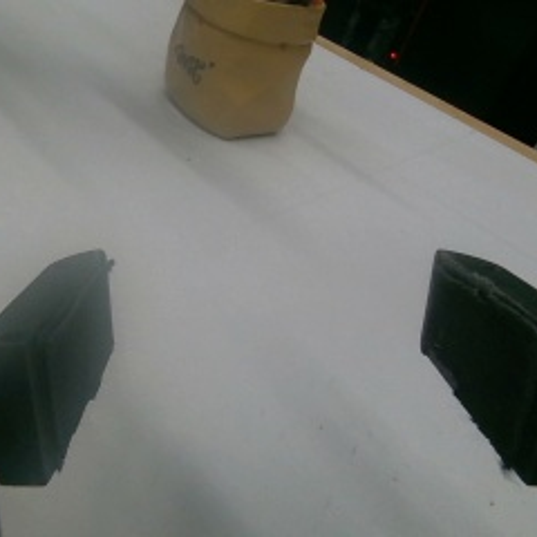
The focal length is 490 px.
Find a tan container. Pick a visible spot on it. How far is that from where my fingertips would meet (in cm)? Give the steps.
Where the fingertips would meet: pixel (268, 296), depth ≈ 11.2 cm
Tan container: pixel (242, 39), depth ≈ 24.8 cm
Ahead = object depth - fingertip depth = 24.8 - 11.2 = 13.6 cm
Right of the fingertips ≈ -0.2 cm
Down from the fingertips ≈ -12.4 cm
Straight-line distance = sqrt(ahead^2 + right^2 + down^2) = sqrt(13.6^2 + (-0.2)^2 + (-12.4)^2) = 18.4 cm
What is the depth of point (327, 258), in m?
0.223
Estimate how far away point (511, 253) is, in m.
0.267
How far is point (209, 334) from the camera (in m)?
0.173
